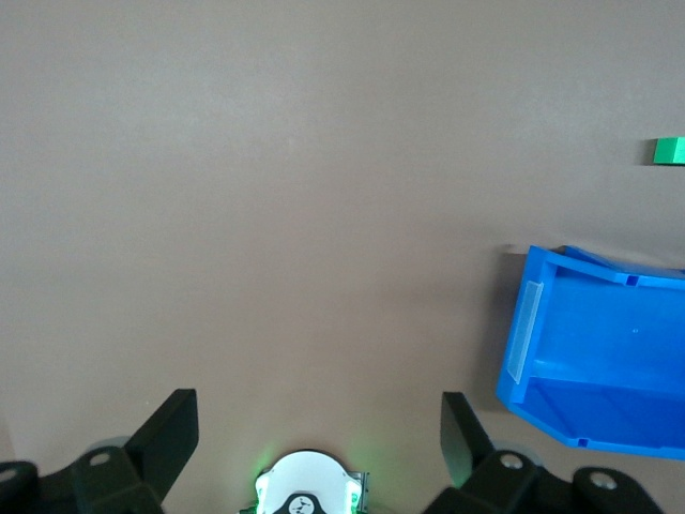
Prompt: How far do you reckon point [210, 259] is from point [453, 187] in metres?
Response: Around 0.383 meters

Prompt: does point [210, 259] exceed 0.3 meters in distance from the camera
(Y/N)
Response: Y

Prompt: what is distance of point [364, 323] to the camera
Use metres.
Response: Around 0.658 meters

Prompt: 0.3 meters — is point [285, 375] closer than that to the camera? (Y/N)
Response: N

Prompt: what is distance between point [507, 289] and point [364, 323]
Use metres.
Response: Around 0.228 meters

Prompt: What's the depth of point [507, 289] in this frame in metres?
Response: Around 0.637 meters

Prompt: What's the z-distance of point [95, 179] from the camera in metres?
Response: Around 0.621 meters

